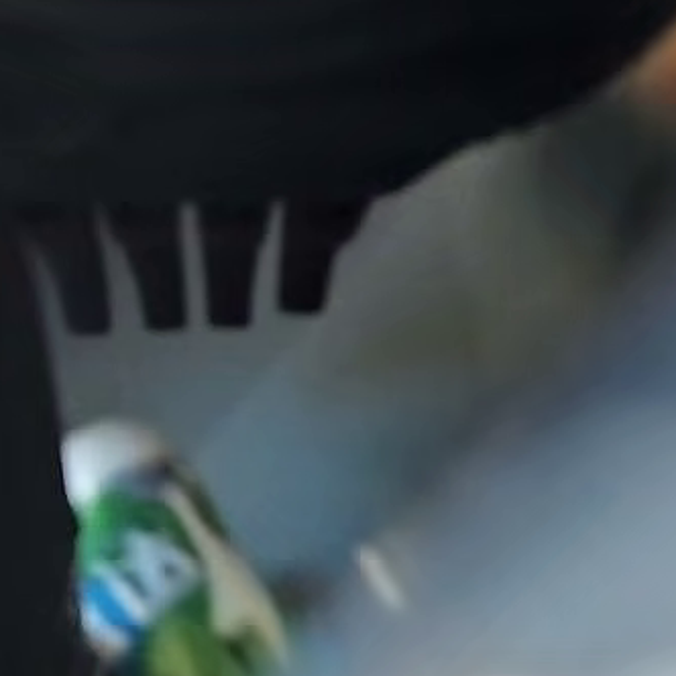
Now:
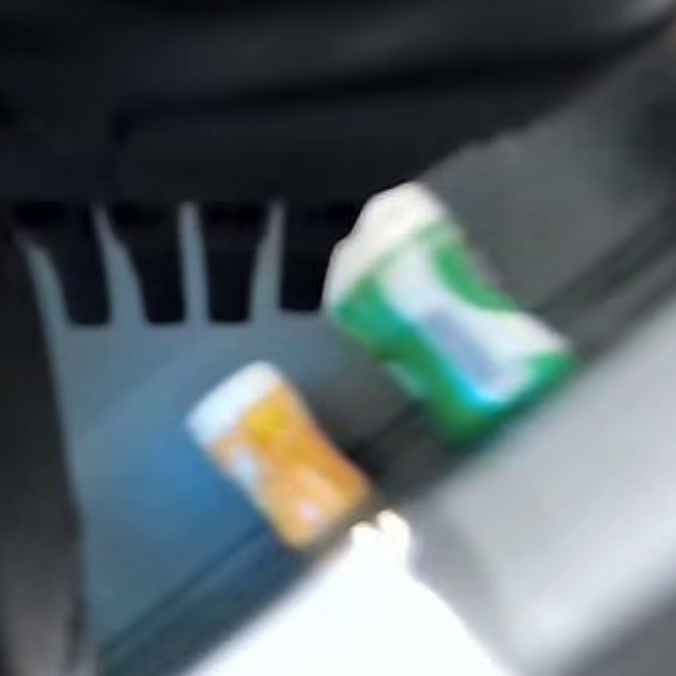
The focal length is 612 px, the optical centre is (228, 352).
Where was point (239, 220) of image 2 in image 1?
on the gripper
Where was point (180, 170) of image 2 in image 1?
on the gripper
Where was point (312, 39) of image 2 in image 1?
on the gripper
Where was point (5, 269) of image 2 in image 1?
on the gripper
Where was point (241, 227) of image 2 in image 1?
on the gripper
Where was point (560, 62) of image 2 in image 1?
on the gripper
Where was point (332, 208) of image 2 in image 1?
on the gripper
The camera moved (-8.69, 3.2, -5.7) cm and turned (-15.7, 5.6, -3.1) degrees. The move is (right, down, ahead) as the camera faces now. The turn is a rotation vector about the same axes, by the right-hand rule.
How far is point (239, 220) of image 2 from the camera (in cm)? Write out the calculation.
Match in image 1: it moves with the camera, so can't triangulate
Depth ≈ 10.6 cm
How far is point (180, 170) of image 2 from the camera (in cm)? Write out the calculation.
Match in image 1: it moves with the camera, so can't triangulate
Depth ≈ 6.2 cm
